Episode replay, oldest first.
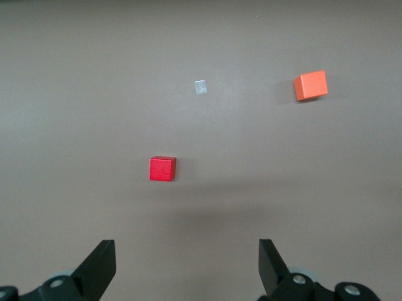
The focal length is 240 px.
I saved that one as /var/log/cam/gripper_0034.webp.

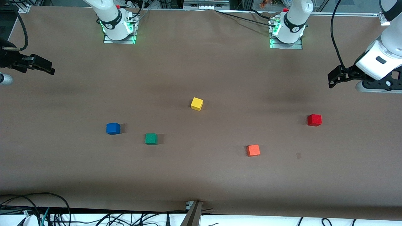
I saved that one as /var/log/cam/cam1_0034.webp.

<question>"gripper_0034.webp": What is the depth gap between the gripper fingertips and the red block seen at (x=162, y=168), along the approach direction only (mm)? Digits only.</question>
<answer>367</answer>
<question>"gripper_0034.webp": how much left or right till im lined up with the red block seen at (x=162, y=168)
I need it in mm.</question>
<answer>79 left</answer>
